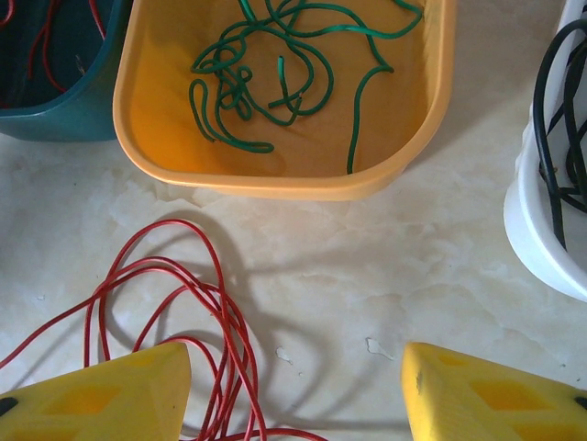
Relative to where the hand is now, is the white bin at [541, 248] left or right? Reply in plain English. Confirmed: right.
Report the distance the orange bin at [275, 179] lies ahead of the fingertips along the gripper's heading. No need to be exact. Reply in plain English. 8 cm along the approach axis.
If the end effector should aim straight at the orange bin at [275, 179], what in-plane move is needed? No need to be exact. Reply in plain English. 1 cm to the left and 2 cm up should do it.
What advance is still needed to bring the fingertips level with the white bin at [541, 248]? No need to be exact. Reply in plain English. Close to 4 cm.
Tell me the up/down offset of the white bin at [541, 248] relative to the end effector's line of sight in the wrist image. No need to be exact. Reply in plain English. Jog 1 cm up.
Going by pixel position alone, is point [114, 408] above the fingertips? No.
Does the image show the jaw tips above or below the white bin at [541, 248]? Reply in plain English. In the image, the jaw tips are below the white bin at [541, 248].
